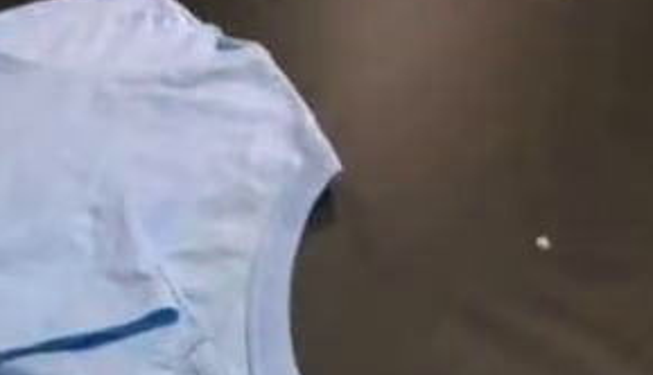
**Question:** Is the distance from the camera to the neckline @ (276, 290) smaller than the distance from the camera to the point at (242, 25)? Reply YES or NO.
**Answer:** YES.

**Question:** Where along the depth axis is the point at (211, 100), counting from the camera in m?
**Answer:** 0.402

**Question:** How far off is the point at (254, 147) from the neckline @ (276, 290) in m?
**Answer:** 0.097

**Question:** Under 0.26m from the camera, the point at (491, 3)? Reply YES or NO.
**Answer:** NO.

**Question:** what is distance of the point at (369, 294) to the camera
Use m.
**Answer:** 0.305

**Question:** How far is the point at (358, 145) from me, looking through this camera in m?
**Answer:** 0.393

